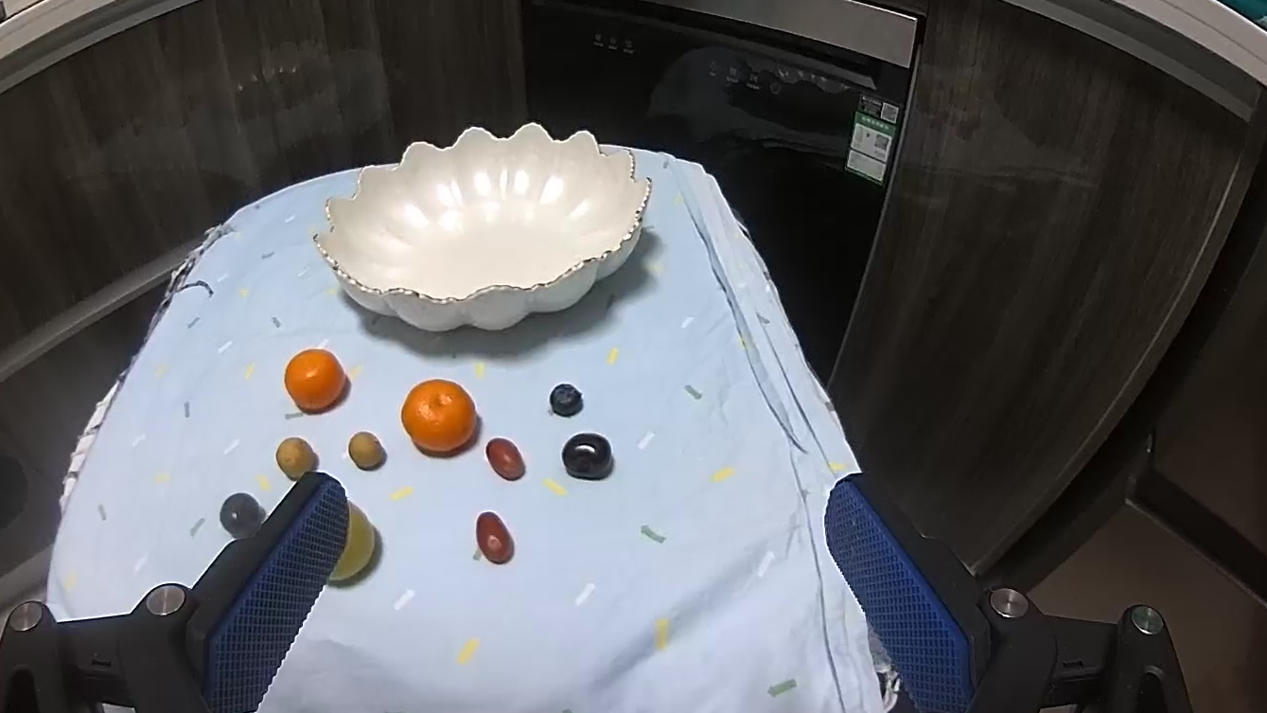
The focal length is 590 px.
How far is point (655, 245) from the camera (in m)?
0.522
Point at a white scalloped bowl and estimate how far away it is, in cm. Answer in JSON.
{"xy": [486, 233], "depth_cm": 54.9}
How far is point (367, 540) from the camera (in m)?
0.284
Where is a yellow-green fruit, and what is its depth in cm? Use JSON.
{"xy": [297, 446], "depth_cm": 33.4}
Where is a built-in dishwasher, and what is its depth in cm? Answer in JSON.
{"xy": [781, 87], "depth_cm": 56.5}
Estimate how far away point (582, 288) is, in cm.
41.2
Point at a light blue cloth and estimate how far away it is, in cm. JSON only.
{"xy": [665, 660], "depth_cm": 24.3}
